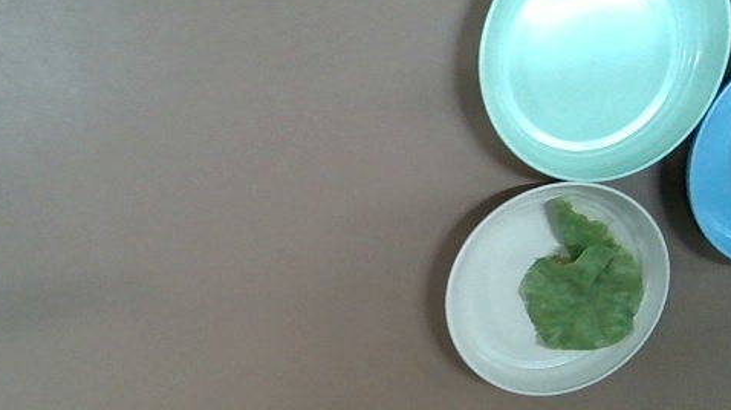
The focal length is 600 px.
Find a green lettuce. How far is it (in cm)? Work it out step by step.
Position in the image: (583, 296)
Opposite edges: (561, 348), (606, 227)
Apparent size = √((606 − 561)² + (348 − 227)²) = 129 px
Actual size ≈ 11.8 cm
Distance = focal length × actual size ÷ apparent size = 600 × 11.8 ÷ 129 = 54.9 cm
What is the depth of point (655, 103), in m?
0.481
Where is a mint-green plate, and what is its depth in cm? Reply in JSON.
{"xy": [606, 43], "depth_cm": 46.6}
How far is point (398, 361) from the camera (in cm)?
54.5
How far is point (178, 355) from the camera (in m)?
0.528
